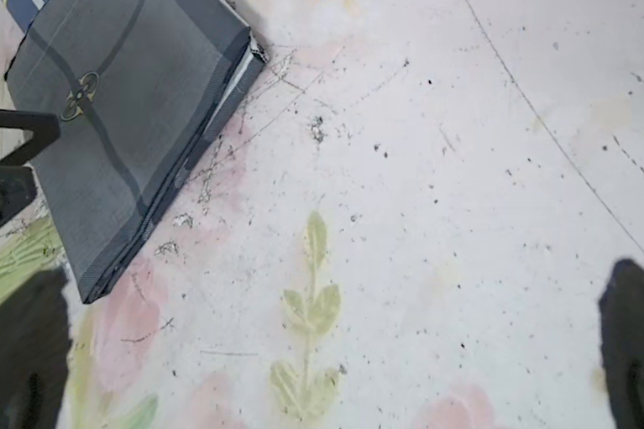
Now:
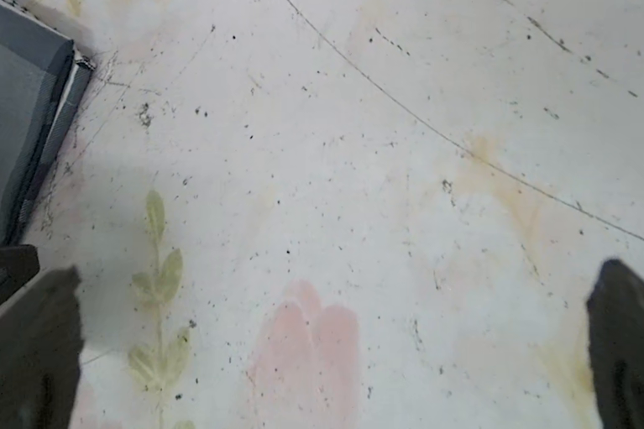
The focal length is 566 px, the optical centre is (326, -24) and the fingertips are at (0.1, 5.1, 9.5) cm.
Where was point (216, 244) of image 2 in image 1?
[380, 300]
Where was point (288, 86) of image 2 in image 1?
[488, 162]
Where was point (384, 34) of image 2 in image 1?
[624, 147]
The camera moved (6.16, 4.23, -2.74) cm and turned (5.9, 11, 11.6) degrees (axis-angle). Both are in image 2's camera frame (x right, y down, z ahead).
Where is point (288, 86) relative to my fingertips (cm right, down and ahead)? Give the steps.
In image 1: (488, 162)
Lens distortion: small
Corrected for the turn = (488, 162) rotated by (-5.9, -11, -11.6) degrees = (419, 193)
Shift in x = 419 − 288 = 131 px
Pixels from centre = 419 − 326 = 93 px
Depth = (focal length × move right − pixels from centre × move ahead) / shift = (566 × 6.16 − 93 × (-2.74)) / 131 = (3486.56 − (-254.82)) / 131 = 3741.38 / 131 = 28.6 cm
Right of the camera ≈ -1.9 cm
Down from the camera ≈ 5.2 cm
From the fingertips = (right, down, depth) − fingertips = (-1.9, 5.2, 28.6) − (0.1, 5.1, 9.5) = (-2.0, 0.1, 19.1) cm
If I closed now, would that point be between the fingertips? no
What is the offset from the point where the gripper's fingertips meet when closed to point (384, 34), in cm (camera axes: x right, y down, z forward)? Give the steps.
In image 1: (624, 147)
Lens distortion: small
Corrected for the turn = (624, 147) rotated by (-5.9, -11, -11.6) degrees = (535, 145)
Shift in x = 535 − 384 = 151 px
Pixels from centre = 535 − 326 = 209 px
Depth = (focal length × move right − pixels from centre × move ahead) / shift = (566 × 6.16 − 209 × (-2.74)) / 151 = (3486.56 − (-572.66)) / 151 = 4059.22 / 151 = 26.9 cm
Right of the camera ≈ 2.7 cm
Down from the camera ≈ 2.6 cm
From the fingertips = (right, down, depth) − fingertips = (2.7, 2.6, 26.9) − (0.1, 5.1, 9.5) = (2.6, -2.5, 17.4) cm
If I closed now, would that point be between the fingertips? no
